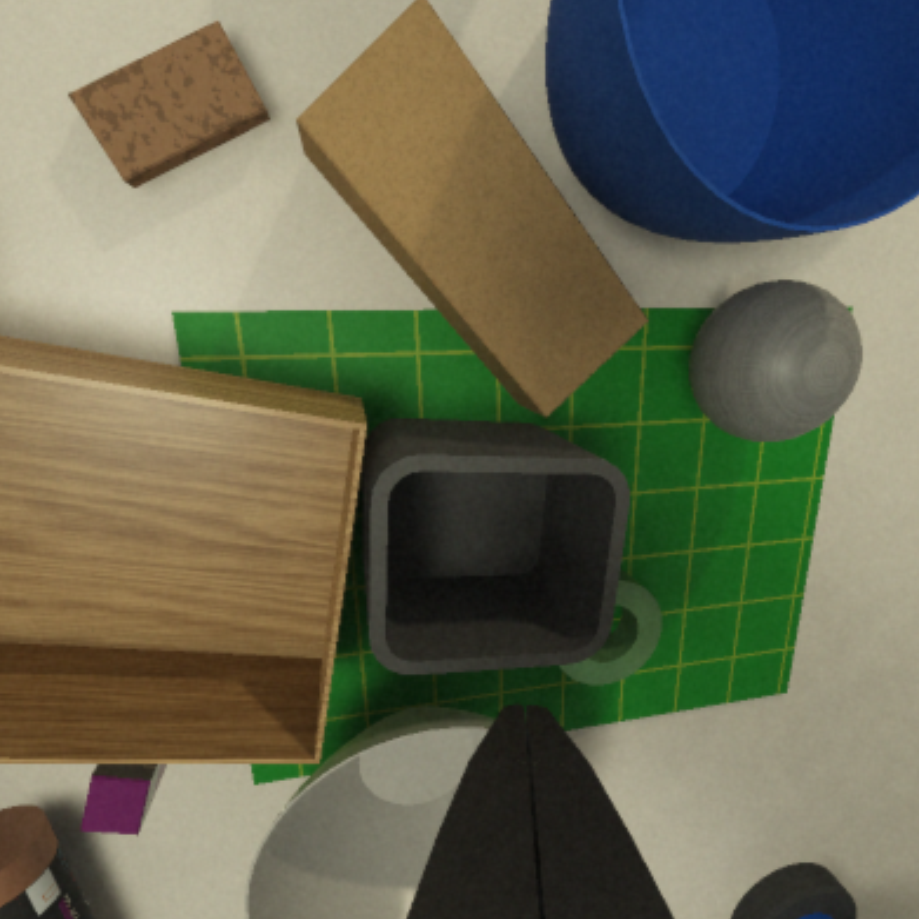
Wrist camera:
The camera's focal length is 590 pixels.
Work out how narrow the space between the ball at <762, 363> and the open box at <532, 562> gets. about 5.9cm
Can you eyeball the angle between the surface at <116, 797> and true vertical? about 90 degrees
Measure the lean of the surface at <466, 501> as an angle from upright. about 90 degrees
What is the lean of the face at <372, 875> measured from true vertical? about 33 degrees
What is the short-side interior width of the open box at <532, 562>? about 6.8cm
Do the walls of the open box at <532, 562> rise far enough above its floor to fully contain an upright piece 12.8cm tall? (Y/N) N
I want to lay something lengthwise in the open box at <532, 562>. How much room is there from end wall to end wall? about 7.8cm
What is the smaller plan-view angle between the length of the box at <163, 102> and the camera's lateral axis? about 27 degrees
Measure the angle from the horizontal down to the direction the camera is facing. about 74 degrees
